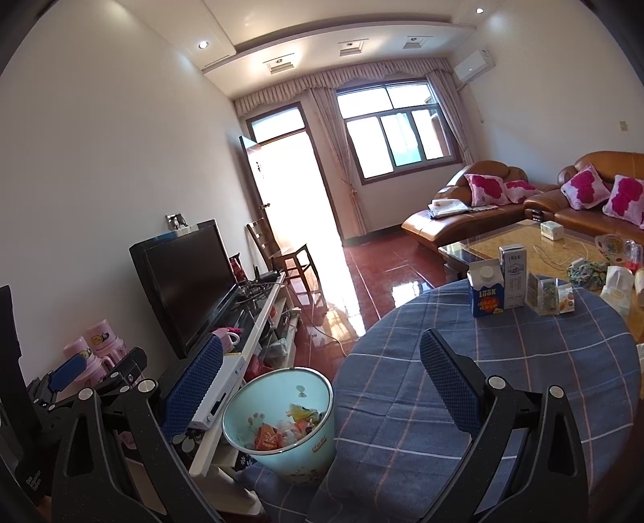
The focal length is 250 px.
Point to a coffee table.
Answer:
(535, 250)

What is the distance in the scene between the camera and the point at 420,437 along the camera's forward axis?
0.800 ft

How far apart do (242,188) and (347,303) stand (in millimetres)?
1786

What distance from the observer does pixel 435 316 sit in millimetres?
493

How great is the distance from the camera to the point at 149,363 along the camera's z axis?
795 millimetres

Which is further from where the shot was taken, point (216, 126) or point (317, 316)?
point (216, 126)

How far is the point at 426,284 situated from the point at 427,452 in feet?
6.204

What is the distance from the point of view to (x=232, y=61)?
6.855 ft

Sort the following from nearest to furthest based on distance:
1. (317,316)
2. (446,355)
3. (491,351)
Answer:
(446,355) → (491,351) → (317,316)

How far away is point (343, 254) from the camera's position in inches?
136.52

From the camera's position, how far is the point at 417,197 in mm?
3615

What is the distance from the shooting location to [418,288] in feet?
6.315

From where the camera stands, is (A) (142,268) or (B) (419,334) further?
(A) (142,268)

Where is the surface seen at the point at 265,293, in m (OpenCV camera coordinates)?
(-0.327, 0.185, 1.524)

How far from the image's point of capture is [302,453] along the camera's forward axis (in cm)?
31.5

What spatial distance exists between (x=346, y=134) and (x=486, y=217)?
2.394 meters

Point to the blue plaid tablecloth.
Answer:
(503, 362)

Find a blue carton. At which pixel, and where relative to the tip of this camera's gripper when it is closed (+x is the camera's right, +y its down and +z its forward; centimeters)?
[487,294], offset (34.0, 2.4, 28.6)

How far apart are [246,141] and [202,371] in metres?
3.297

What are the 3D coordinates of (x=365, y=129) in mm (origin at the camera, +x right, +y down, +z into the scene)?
(734, -2087, 3416)

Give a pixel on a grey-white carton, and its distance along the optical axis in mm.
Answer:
(513,278), 386 mm
